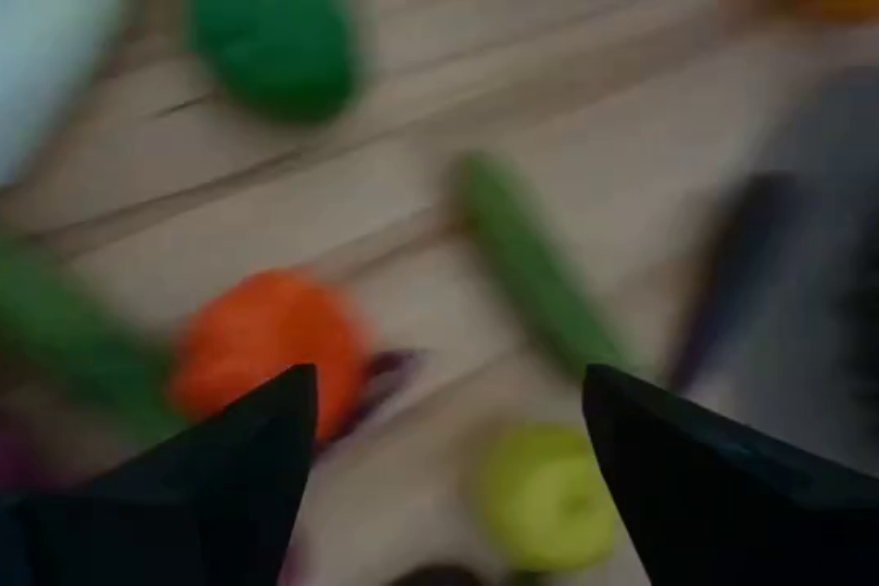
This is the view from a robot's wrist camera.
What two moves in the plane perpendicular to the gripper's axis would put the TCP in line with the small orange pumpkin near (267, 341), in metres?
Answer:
0.068 to the left, 0.034 down
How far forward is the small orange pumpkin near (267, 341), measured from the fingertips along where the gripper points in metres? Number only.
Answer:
0.099
